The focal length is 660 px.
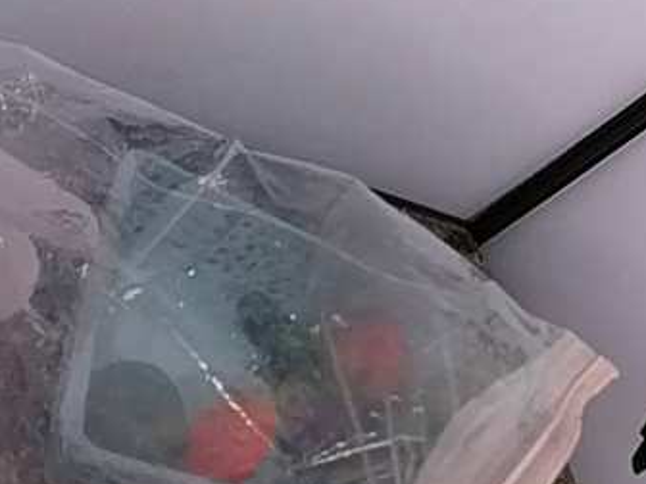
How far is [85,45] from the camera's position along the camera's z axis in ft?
1.669

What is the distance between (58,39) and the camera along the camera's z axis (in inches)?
19.47

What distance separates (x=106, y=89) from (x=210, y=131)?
0.117 m

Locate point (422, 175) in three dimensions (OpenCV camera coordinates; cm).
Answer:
(12.2, -8.2, 80.9)

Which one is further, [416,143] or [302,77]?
[416,143]

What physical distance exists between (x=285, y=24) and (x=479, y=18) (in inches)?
7.60

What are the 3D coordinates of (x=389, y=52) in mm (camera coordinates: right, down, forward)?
(61, -183, 617)

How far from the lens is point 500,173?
85.4 centimetres

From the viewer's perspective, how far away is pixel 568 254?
2.824ft

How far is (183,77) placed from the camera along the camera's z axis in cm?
57.3

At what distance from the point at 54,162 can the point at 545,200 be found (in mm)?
656

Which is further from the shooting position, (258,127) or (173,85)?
(258,127)

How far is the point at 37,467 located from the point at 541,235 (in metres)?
0.746

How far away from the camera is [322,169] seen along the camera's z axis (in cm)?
71.2

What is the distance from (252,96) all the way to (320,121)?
0.086 m

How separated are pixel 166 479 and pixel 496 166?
624mm

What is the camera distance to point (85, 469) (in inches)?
13.50

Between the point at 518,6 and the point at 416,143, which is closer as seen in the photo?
the point at 518,6

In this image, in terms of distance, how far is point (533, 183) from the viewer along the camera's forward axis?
0.883 meters

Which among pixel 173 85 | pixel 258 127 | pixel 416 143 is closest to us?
pixel 173 85

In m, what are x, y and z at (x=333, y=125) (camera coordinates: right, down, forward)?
(0.010, -0.122, 0.686)

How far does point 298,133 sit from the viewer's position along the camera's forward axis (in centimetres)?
68.2

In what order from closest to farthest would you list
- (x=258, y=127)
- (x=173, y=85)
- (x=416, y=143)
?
(x=173, y=85)
(x=258, y=127)
(x=416, y=143)
